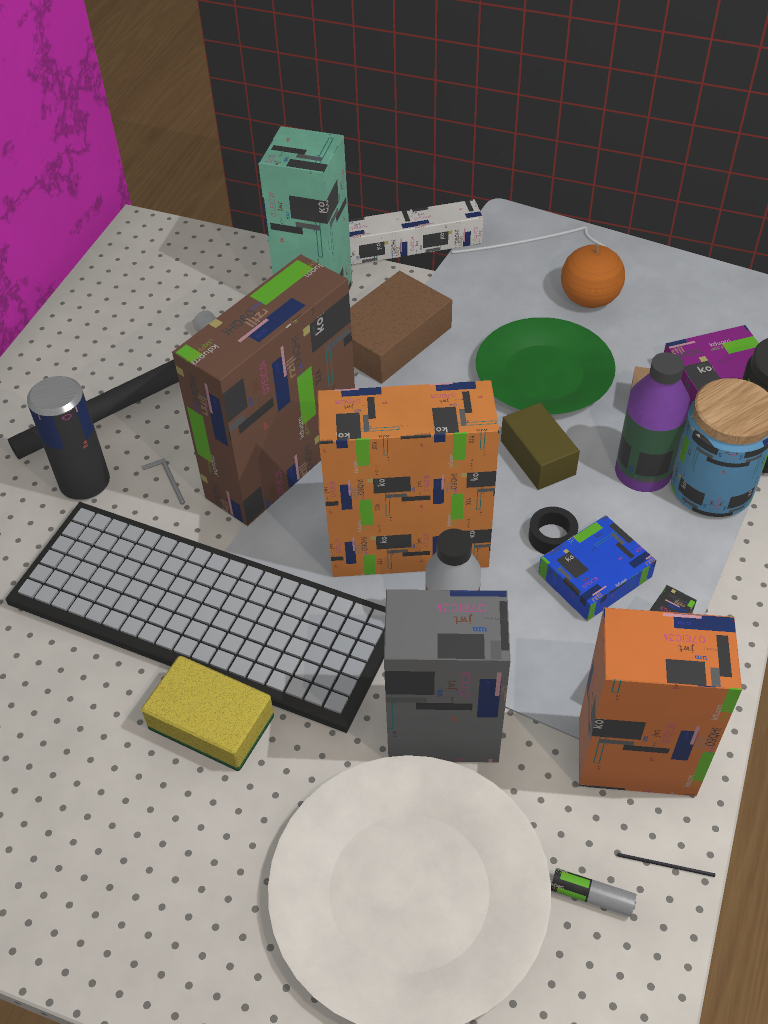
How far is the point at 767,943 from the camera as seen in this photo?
1.50 m

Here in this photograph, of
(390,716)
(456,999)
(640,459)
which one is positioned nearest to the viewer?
(456,999)

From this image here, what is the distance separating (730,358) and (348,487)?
0.48 m

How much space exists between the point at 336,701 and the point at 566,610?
23.9 cm

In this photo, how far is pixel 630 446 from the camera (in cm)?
113.9

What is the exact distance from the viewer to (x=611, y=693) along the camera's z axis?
851mm

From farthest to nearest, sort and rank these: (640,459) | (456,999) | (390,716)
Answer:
(640,459), (390,716), (456,999)

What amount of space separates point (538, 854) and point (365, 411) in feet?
1.29

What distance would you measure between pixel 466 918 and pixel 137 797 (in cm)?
29.6

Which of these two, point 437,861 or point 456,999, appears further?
point 437,861

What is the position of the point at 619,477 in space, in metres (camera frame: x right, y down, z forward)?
(0.243, -0.036, 1.184)

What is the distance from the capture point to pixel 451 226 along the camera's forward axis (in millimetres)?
1402

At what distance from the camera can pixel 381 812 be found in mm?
961

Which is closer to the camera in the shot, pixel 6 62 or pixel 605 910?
pixel 605 910

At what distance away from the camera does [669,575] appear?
1.11 metres

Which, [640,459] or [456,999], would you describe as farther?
[640,459]

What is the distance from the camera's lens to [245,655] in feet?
3.43

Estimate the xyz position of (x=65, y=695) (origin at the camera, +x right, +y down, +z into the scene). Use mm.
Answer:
(-290, 167, 1045)

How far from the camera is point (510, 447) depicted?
3.954 feet

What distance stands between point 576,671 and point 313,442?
0.36 m

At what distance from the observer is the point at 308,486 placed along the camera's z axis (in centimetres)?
119.2

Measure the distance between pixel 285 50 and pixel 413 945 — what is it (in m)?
1.22

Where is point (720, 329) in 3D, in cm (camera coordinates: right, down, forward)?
(38.8, -21.0, 132.5)
